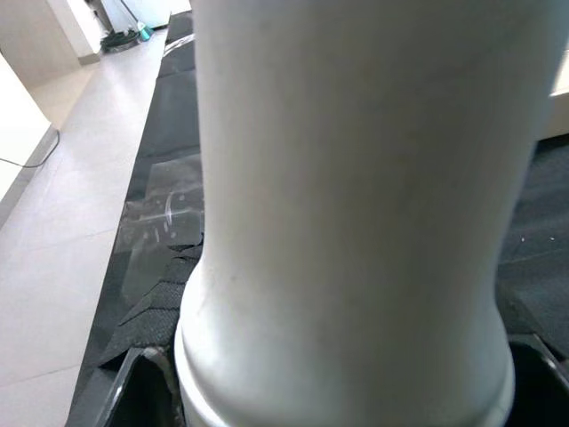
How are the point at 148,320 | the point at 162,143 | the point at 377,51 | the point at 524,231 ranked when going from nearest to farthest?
1. the point at 377,51
2. the point at 148,320
3. the point at 524,231
4. the point at 162,143

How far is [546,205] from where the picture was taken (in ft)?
0.705

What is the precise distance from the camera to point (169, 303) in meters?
0.072

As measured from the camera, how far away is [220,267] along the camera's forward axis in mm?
63

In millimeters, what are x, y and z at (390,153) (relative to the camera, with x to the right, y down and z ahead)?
(14, -8, 49)

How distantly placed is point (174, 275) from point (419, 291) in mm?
53

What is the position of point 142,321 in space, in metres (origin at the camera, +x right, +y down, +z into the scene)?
(-0.028, 0.021, 0.069)

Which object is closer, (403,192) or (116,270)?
(403,192)

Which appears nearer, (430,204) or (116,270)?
(430,204)

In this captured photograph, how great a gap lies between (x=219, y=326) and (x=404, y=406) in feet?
0.113

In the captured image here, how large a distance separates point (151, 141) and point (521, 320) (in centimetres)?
34.8

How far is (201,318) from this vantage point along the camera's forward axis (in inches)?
2.59

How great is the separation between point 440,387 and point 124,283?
20.9cm

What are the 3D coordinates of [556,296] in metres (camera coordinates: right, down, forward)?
(0.132, 0.040, 0.175)

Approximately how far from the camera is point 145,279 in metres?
0.224

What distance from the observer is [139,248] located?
0.244m

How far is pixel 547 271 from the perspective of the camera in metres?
0.185

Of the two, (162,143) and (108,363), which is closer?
(108,363)

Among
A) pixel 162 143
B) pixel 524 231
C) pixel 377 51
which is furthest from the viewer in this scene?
pixel 162 143

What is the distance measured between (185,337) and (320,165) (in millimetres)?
41

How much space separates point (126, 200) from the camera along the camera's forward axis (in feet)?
0.942

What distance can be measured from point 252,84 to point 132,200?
264 mm

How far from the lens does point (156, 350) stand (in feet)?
0.209
